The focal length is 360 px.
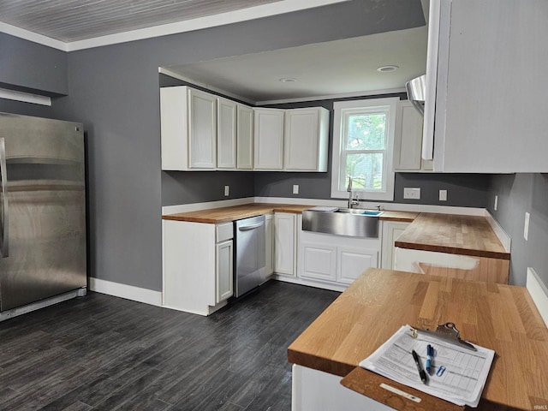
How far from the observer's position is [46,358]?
2.46 meters

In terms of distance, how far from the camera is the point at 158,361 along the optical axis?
245 centimetres

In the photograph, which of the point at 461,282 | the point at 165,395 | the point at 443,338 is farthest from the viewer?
the point at 165,395

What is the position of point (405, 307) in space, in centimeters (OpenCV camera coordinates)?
(46, 36, 125)

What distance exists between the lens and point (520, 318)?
1171 mm

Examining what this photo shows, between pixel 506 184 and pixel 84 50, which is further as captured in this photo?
pixel 84 50

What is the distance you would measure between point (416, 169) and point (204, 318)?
2.53 metres

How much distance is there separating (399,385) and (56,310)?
3.46 metres

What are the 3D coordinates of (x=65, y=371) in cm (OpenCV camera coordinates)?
(-134, 106, 231)

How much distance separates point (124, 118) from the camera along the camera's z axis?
3520 millimetres

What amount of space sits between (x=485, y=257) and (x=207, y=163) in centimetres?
246

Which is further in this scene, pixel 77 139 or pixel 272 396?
pixel 77 139

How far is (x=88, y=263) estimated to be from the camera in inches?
154

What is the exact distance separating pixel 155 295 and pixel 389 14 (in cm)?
308

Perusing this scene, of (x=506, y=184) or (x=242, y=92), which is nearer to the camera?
(x=506, y=184)

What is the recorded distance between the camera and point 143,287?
3559 millimetres

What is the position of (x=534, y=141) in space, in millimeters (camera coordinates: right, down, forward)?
(517, -126, 712)

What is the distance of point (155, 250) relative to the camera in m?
3.47

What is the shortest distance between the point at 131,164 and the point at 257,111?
159cm

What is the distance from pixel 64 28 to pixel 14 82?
2.24 ft

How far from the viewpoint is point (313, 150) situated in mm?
4223

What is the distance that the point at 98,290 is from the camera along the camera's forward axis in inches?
151

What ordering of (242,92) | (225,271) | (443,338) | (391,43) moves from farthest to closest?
(242,92), (225,271), (391,43), (443,338)
